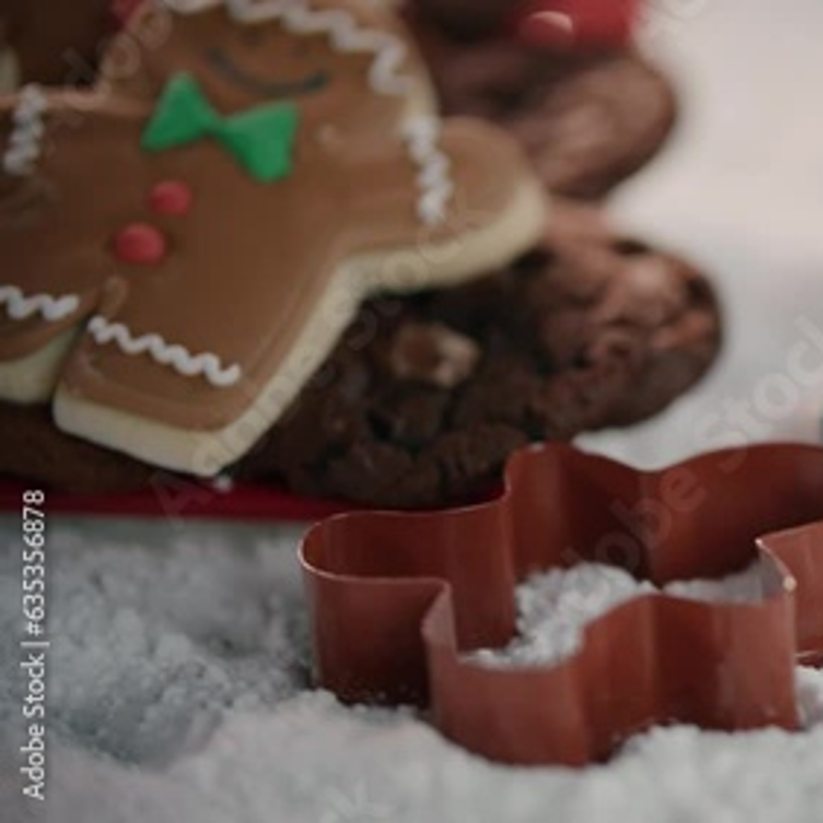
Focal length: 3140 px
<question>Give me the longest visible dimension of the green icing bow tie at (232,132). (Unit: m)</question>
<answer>0.02 m.</answer>
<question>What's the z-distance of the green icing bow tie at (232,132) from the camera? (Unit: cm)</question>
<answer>49 cm.</answer>
